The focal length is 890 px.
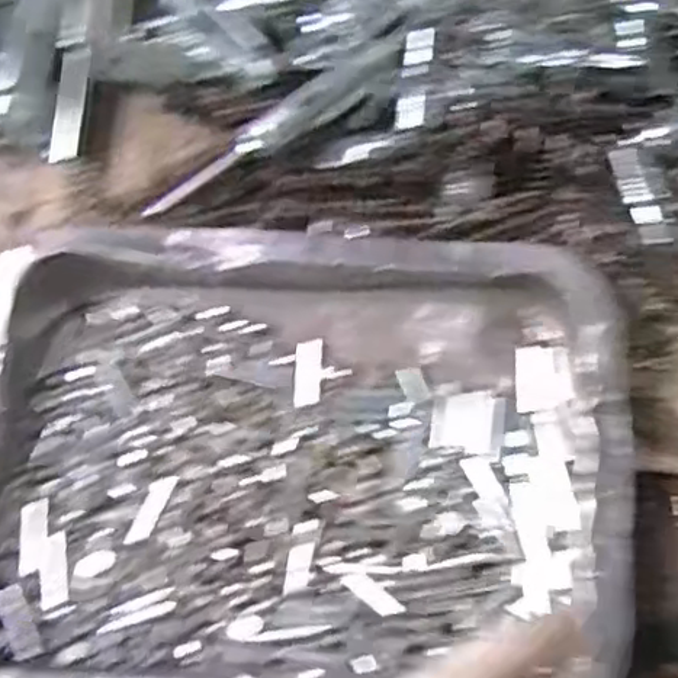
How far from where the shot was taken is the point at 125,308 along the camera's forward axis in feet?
1.285

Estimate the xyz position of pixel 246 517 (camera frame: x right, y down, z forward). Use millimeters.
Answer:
(-37, 71, 361)

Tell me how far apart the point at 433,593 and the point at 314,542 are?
2.01 inches

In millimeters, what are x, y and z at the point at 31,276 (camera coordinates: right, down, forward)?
(-127, -26, 377)

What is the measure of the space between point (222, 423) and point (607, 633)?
17.3 cm

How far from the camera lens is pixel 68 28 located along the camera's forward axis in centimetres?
45.1

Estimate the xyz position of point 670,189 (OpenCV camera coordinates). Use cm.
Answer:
(15.2, -6.9, 39.5)

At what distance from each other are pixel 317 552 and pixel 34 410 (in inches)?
5.13

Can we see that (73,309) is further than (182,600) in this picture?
Yes

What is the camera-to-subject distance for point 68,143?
44.3cm

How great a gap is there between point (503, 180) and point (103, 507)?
0.733 feet

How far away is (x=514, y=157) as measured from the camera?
0.404m

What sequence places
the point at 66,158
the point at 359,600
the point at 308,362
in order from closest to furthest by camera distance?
the point at 359,600 → the point at 308,362 → the point at 66,158

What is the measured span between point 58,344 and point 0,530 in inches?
3.06

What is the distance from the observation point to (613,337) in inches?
13.77

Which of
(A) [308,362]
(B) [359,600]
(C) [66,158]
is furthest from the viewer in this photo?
(C) [66,158]

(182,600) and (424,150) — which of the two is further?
(424,150)

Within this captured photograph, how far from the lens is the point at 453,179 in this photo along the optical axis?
0.404 m

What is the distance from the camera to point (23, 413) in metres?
0.373

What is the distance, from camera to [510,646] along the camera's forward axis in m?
0.240

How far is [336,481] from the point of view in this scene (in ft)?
1.197

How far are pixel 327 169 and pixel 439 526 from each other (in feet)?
0.567
